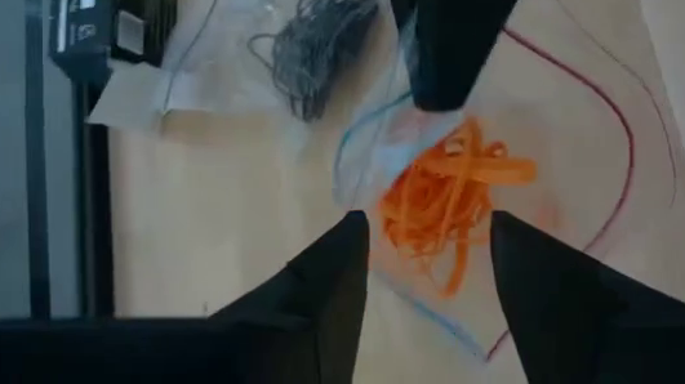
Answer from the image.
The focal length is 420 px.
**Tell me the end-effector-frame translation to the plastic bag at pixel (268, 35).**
left: 116 mm, up: 31 mm, forward: 258 mm

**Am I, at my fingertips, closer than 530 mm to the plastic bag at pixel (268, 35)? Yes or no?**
yes

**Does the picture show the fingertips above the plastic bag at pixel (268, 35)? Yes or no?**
no

